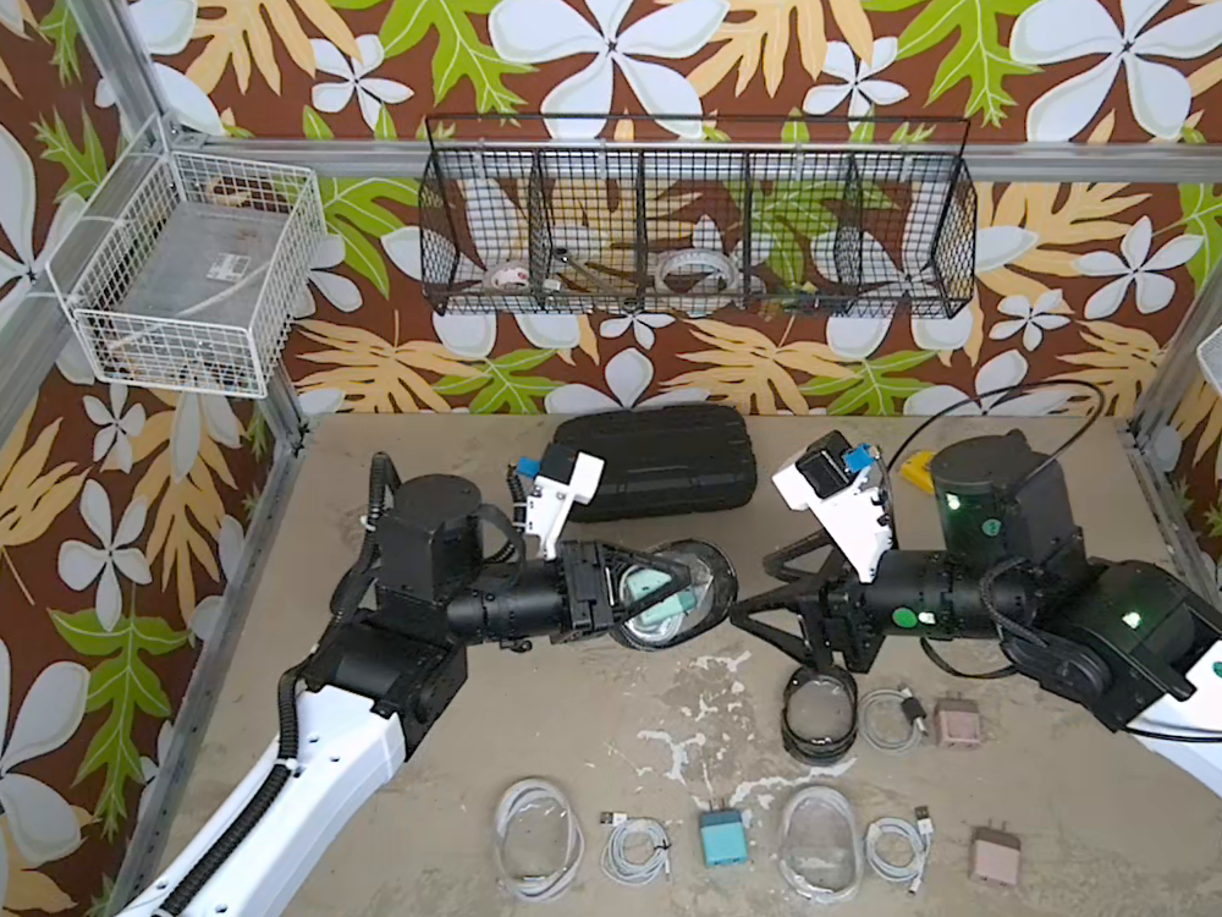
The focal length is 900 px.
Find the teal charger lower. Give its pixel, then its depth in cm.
(724, 834), 86.4 cm
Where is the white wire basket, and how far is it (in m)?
(194, 273), 0.870 m
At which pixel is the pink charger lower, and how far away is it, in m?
(996, 851), 0.855 m
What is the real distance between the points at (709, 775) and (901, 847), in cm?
20.0
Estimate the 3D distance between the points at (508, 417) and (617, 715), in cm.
49.2
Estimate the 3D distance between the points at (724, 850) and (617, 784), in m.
0.13
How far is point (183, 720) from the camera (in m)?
1.01
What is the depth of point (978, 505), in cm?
50.1
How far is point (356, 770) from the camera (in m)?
0.51
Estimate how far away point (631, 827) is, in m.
0.88
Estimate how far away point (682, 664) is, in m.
1.00
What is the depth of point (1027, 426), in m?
1.24
